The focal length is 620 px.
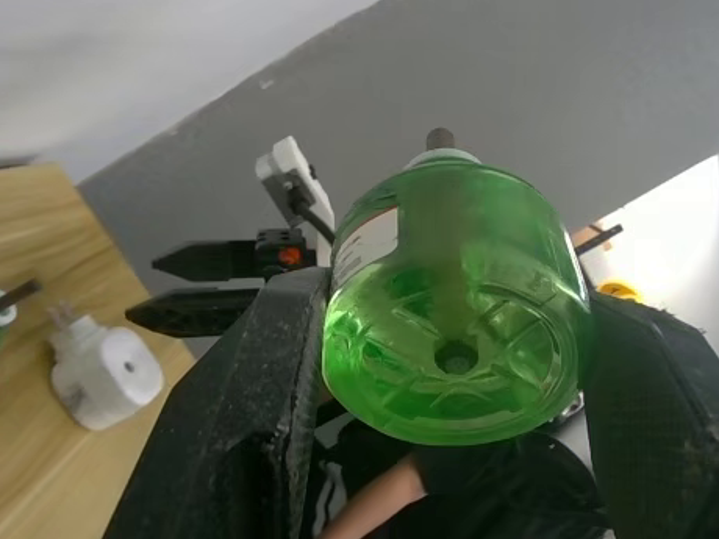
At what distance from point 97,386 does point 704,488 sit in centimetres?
41.0

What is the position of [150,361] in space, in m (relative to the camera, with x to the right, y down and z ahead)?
(-0.151, 0.066, 0.456)

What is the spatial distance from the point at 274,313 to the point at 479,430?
0.147 ft

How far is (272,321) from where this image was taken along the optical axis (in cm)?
8.1

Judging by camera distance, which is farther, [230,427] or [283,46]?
[283,46]

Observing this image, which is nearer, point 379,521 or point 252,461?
point 252,461

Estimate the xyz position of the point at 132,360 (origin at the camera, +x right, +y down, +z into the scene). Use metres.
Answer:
(-0.156, 0.062, 0.434)

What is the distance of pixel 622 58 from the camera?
709mm

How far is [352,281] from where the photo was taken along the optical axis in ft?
0.304

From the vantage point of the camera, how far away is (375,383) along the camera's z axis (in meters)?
0.104

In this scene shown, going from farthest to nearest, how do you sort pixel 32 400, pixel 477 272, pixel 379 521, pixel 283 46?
1. pixel 379 521
2. pixel 283 46
3. pixel 32 400
4. pixel 477 272

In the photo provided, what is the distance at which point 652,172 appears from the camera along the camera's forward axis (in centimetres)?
77.1

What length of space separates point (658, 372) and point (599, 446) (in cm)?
2.1

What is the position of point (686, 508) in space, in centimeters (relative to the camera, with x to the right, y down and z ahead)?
(3.5, 2.6, 6.3)

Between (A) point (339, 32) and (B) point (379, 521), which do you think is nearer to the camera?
(A) point (339, 32)

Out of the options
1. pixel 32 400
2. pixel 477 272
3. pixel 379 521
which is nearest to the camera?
pixel 477 272

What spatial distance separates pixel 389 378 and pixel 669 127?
0.775 metres

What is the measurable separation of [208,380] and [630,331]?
0.185ft

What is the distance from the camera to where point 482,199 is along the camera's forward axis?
0.099 meters

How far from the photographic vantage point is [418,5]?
2.229 ft

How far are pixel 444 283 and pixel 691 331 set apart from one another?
0.113ft

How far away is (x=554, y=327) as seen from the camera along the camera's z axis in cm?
9.2

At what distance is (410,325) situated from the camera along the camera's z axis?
9.5cm
